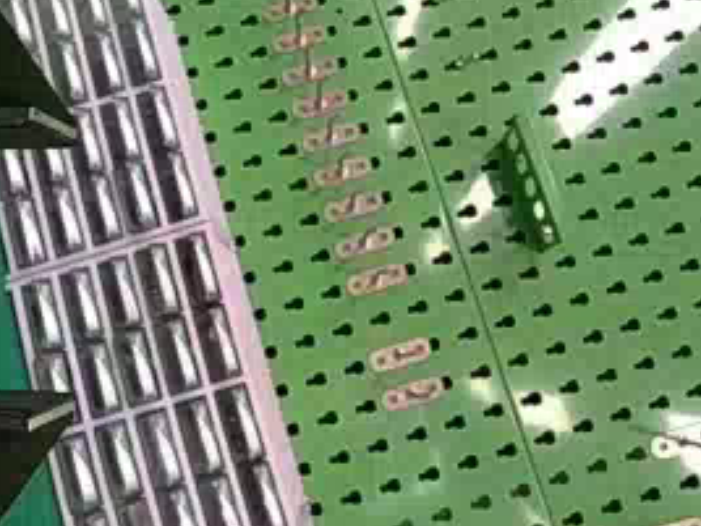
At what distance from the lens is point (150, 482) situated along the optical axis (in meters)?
0.535

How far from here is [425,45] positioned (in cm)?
78.3

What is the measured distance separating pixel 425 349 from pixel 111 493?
393 millimetres

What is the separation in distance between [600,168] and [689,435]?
35.0 cm

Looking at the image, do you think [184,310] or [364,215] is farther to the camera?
[364,215]

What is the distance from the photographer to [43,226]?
1.886ft

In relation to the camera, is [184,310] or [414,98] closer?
[184,310]

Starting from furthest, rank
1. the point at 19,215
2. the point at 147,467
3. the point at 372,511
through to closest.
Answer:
the point at 372,511, the point at 19,215, the point at 147,467

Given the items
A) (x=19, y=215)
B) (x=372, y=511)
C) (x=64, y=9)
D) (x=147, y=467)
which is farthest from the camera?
(x=372, y=511)

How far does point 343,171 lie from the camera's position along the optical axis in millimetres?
753

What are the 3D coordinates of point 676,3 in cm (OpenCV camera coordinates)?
(44.5, -35.5, 79.8)

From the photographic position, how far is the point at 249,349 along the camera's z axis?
61.0 centimetres

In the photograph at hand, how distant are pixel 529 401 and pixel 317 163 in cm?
41.0

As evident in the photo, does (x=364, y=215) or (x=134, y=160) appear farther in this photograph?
(x=364, y=215)

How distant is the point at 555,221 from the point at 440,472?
334 millimetres

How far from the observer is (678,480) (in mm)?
698

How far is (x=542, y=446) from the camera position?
0.703 m

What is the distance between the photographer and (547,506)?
691 mm

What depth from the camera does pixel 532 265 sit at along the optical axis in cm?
73.7

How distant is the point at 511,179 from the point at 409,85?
0.188 meters

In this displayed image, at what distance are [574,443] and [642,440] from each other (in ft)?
0.271

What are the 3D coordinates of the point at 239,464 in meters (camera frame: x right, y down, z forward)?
(-0.110, 0.198, 0.546)

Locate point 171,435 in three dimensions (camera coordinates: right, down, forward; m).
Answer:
(-0.177, 0.171, 0.545)
